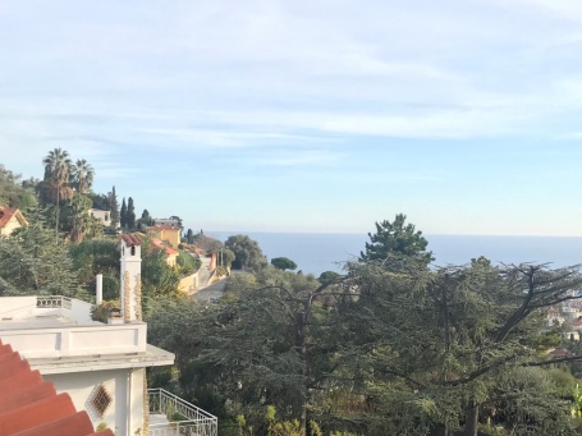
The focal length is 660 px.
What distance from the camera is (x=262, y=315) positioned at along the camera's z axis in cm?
1967

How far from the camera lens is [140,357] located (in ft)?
45.4

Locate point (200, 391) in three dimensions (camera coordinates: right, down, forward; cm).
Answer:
(-311, 597, 2237)

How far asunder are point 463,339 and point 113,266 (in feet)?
109

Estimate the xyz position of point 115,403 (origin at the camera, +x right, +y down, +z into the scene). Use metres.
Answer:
(-3.73, 3.96, 13.91)

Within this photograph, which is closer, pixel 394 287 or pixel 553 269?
pixel 553 269

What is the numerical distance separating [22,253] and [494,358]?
82.5ft

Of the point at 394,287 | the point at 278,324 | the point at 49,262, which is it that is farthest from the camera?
the point at 49,262

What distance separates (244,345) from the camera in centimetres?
1986

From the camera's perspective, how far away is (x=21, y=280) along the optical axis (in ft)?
103

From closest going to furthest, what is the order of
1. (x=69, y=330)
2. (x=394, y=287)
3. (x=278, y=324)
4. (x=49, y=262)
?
(x=69, y=330) < (x=394, y=287) < (x=278, y=324) < (x=49, y=262)

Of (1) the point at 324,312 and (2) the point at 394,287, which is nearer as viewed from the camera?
(2) the point at 394,287

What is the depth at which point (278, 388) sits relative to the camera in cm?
1848

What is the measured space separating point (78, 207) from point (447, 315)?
46926mm

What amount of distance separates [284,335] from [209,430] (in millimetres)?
4405

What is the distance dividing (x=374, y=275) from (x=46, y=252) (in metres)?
21.0

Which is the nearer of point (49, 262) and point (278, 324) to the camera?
point (278, 324)

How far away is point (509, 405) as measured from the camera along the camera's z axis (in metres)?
14.2

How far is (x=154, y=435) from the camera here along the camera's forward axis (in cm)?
1492

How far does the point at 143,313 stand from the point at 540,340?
18.9 metres

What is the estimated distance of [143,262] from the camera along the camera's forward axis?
4266cm

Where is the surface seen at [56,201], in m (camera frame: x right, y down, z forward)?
(-22.49, -1.54, 63.94)

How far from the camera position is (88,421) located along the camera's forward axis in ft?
7.24
